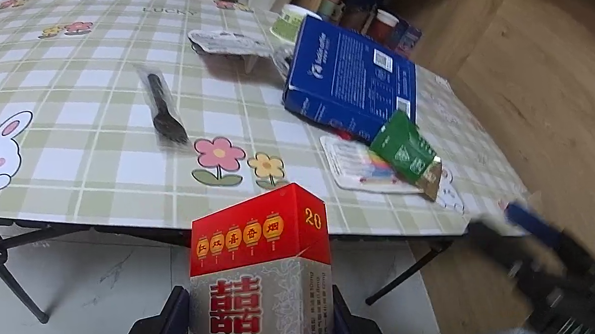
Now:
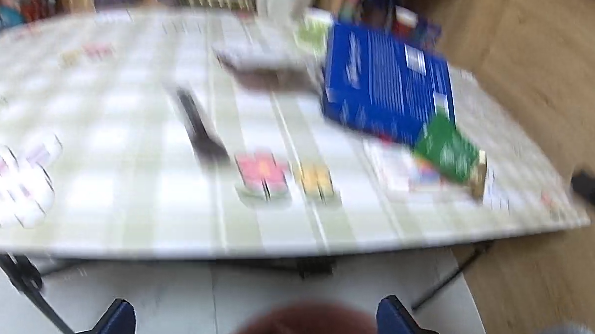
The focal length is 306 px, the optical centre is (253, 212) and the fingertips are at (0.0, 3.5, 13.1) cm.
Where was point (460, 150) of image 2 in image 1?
[417, 151]
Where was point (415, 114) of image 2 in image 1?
[375, 112]
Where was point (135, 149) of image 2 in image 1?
[101, 125]
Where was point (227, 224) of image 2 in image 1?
[179, 205]
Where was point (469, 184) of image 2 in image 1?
[422, 184]
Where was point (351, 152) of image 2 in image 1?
[307, 144]
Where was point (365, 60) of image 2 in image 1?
[332, 54]
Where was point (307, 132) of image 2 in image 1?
[266, 120]
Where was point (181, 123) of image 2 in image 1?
[146, 103]
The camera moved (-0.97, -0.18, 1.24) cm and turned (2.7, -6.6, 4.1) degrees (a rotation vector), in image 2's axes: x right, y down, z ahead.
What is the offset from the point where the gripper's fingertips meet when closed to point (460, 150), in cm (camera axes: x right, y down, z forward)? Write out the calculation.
In image 1: (417, 151)
Lens distortion: too large to triangulate
Estimated depth ≈ 23.8 cm
Right of the camera ≈ 19.8 cm
Down from the camera ≈ -5.9 cm
From the fingertips = (right, down, depth) - fingertips = (19.8, -5.9, 23.8) - (0.0, 3.5, 13.1) = (19.8, -9.4, 10.7) cm
Between the fingers? no
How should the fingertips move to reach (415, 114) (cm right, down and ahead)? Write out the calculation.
In image 1: (375, 112)
Lens distortion: too large to triangulate
Estimated depth ≈ 26.3 cm
Right of the camera ≈ 16.2 cm
Down from the camera ≈ -9.8 cm
From the fingertips = (right, down, depth) - fingertips = (16.2, -9.8, 26.3) - (0.0, 3.5, 13.1) = (16.2, -13.3, 13.2) cm
Between the fingers? no
